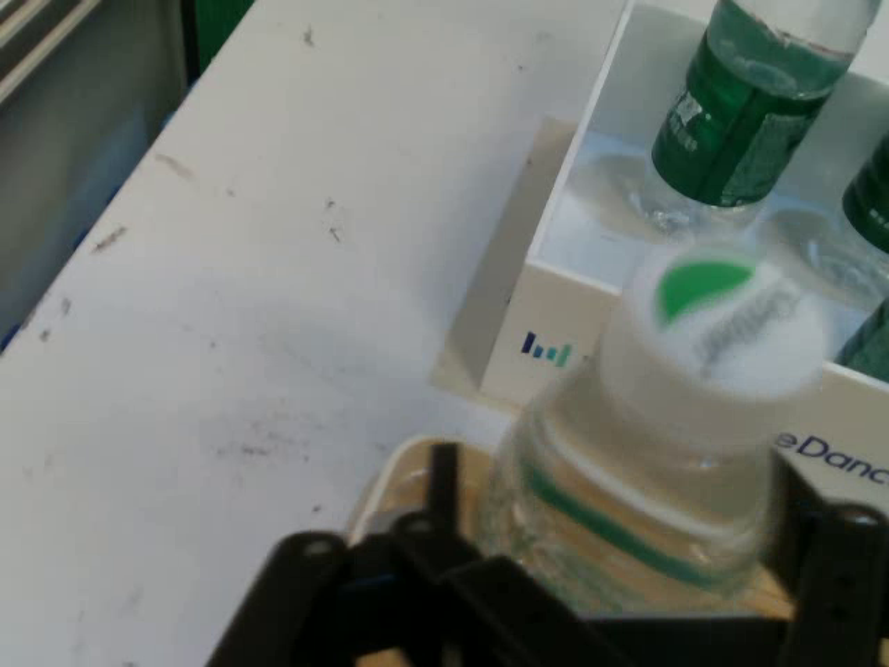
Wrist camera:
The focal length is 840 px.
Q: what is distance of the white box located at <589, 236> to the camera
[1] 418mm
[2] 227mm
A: 1
